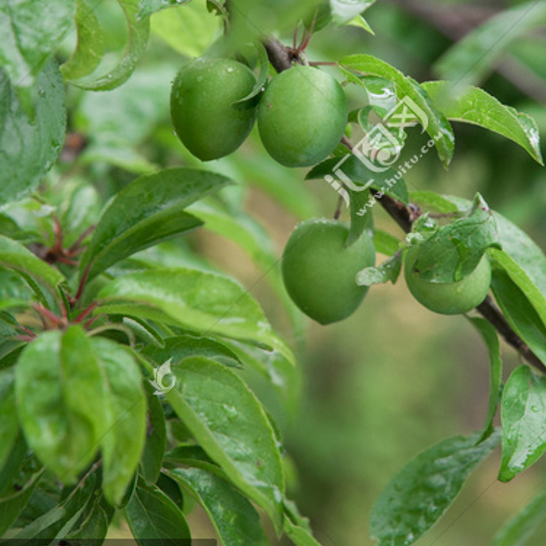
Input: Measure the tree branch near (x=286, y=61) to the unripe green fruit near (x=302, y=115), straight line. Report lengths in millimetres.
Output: 36 millimetres
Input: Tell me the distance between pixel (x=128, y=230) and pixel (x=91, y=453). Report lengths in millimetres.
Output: 88 millimetres
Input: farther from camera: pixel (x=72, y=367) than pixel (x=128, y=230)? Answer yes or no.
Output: no
